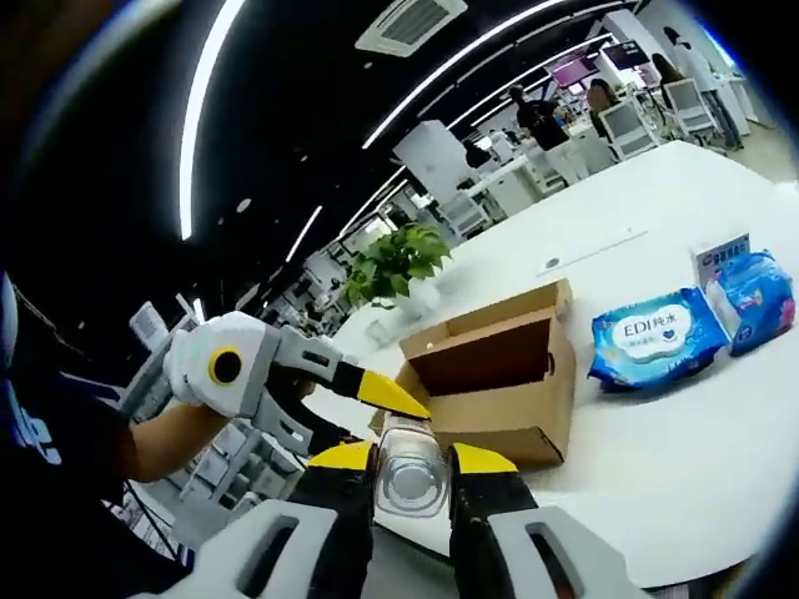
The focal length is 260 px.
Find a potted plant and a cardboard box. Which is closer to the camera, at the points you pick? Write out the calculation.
Potted plant: at (406, 256), depth ~ 79.3 cm
Cardboard box: at (490, 371), depth ~ 40.1 cm
Depths: 40.1 < 79.3
Answer: cardboard box
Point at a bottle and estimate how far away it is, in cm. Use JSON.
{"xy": [412, 487], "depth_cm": 8.6}
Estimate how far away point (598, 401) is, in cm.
24.7
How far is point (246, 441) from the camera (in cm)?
177.9
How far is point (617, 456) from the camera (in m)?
0.18
